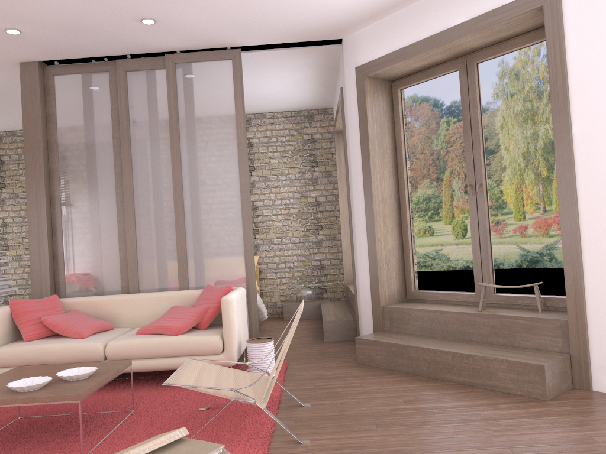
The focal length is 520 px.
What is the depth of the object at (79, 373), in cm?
337.4
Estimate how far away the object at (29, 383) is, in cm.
317.7
